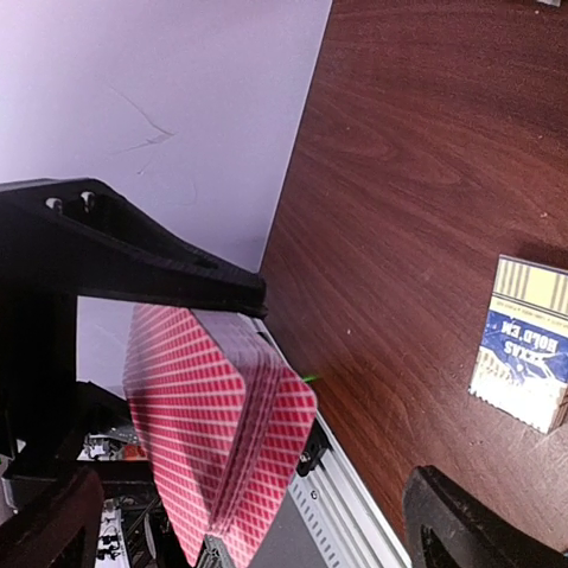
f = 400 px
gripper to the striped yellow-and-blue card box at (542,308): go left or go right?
right

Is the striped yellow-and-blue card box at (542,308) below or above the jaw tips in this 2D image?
above

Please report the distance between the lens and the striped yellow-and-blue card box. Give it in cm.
18.2

